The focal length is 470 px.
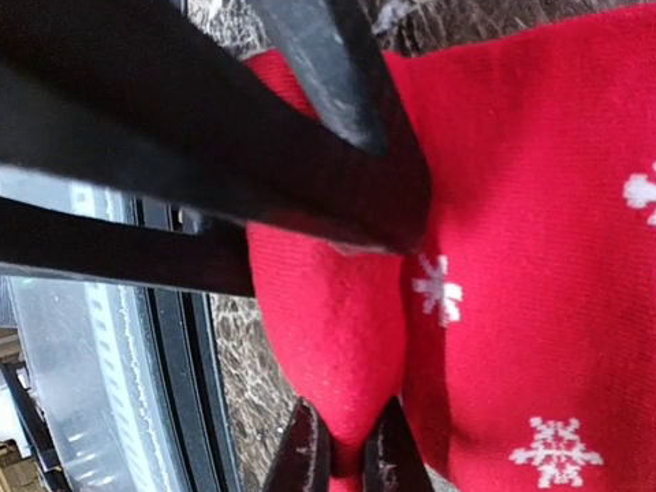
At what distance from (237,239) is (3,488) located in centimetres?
586.3

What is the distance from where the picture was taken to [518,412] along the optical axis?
0.219ft

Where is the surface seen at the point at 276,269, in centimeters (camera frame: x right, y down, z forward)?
(-0.8, 0.4, 7.2)

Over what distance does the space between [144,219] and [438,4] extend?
134mm

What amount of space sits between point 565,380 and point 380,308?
3.1 centimetres

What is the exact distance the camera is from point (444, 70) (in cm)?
6.8

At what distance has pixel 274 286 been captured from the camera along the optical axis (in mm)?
73

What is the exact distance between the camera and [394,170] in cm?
6.0

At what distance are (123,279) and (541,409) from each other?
0.227 feet

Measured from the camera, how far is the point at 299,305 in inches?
2.77

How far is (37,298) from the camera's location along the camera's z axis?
35.0 centimetres

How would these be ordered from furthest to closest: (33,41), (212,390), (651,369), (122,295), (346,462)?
1. (122,295)
2. (212,390)
3. (346,462)
4. (651,369)
5. (33,41)

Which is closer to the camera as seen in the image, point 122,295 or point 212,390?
point 212,390

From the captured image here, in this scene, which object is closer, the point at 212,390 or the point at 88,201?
the point at 212,390

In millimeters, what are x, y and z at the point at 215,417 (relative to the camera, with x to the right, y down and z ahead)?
(-40, 61, 156)

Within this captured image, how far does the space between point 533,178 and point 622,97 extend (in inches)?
0.66

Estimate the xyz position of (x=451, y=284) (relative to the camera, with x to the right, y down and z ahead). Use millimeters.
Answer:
(19, 6, 71)

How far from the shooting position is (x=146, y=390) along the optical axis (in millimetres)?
192

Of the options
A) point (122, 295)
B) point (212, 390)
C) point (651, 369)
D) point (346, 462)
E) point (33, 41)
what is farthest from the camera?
point (122, 295)

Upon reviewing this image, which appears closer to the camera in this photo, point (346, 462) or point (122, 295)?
point (346, 462)

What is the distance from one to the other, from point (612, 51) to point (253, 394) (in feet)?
0.409

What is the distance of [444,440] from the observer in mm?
78

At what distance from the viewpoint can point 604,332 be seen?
5.6 centimetres
